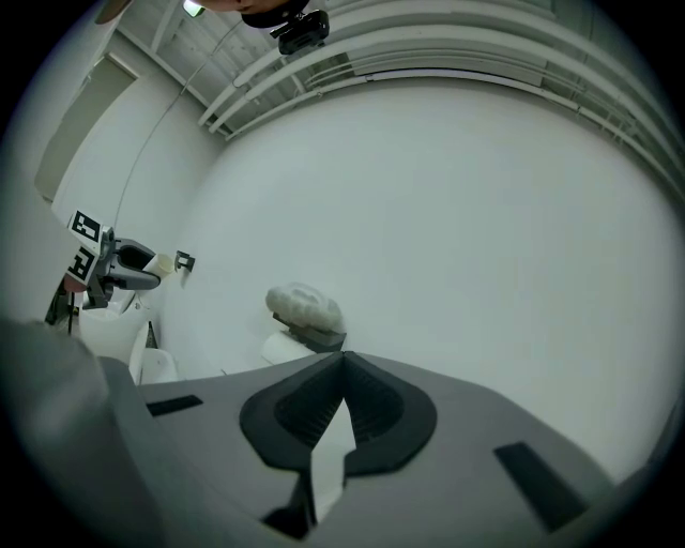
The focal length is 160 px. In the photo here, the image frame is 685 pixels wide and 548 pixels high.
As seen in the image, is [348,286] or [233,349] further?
[233,349]

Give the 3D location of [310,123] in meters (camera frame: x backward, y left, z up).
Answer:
(-0.792, 0.210, 0.928)

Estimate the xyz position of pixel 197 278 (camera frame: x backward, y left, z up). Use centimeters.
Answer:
(-76.4, 87.3, -4.4)

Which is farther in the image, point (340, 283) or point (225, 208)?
point (225, 208)

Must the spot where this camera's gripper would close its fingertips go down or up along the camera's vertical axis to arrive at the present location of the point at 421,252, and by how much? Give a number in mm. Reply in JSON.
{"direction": "up", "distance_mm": 100}

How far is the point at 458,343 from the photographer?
0.932 ft

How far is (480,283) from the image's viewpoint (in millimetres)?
297

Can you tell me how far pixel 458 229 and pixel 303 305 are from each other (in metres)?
0.409

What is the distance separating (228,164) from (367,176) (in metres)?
1.530

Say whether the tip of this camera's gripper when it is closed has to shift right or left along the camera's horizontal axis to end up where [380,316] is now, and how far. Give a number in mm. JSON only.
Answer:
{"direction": "right", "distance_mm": 91}

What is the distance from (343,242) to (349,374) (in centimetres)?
38.9

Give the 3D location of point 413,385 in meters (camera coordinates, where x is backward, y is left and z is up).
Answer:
(-0.064, -0.033, -0.055)

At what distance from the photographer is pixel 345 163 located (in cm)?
54.9

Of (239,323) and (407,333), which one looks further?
(239,323)

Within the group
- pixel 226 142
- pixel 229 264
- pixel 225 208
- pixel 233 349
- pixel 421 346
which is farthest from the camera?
pixel 226 142

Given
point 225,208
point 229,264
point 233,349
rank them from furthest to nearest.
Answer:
point 225,208, point 229,264, point 233,349

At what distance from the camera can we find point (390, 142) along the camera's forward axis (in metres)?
0.501

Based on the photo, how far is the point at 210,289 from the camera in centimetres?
67.2

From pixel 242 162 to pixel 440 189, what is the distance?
140.0 centimetres

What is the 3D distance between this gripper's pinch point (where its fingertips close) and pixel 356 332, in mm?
286

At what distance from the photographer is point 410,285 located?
1.170 feet

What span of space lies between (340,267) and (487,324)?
0.379 metres

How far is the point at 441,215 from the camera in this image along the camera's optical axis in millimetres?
368

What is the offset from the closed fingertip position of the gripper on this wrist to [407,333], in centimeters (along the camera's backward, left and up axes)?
(-22.5, -14.6, -8.4)

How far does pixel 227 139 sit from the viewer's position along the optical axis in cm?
146.4

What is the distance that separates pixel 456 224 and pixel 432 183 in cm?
14.7

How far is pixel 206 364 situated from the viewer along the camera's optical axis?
556 mm
